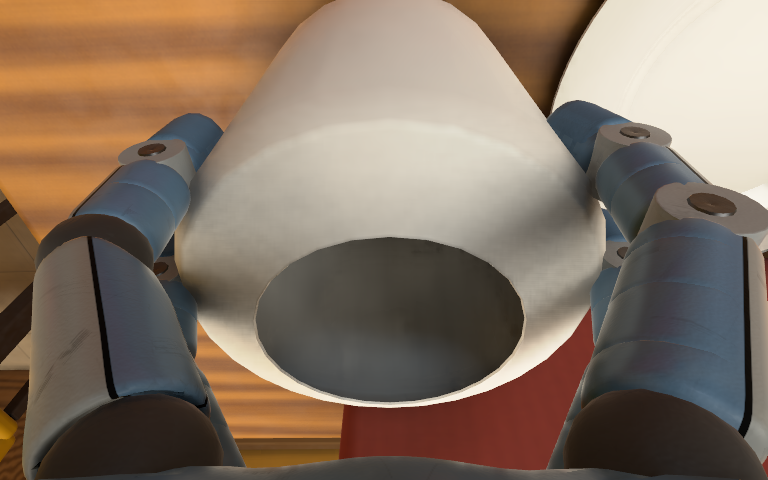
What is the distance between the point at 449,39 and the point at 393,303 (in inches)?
5.18

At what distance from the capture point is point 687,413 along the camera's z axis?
0.04 metres

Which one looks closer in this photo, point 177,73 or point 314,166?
point 314,166

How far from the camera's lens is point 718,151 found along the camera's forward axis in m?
0.25

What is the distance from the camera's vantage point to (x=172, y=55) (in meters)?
0.23

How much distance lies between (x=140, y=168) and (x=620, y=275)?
0.337 feet

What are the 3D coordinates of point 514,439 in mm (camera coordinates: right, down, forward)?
(64, 98, 199)

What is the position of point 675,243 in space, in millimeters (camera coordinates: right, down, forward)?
(46, 1, 64)

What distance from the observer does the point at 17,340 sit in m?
1.01

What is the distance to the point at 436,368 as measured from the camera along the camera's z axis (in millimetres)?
181

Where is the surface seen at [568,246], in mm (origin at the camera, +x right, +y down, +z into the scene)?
(48, 2, 106)

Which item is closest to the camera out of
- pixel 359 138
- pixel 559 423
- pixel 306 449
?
pixel 359 138

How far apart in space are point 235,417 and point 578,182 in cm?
46.8

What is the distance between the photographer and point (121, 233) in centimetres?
7.7

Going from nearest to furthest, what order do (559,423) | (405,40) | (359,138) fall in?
1. (359,138)
2. (405,40)
3. (559,423)

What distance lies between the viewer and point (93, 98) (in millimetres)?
240

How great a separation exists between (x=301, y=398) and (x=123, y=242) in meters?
0.39

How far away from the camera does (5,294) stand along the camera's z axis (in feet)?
4.76

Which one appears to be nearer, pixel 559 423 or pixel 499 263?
pixel 499 263

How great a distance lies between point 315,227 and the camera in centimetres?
9.5

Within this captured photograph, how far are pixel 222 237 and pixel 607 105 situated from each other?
0.22 meters

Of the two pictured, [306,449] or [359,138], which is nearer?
[359,138]

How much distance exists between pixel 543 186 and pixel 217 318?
0.10 meters
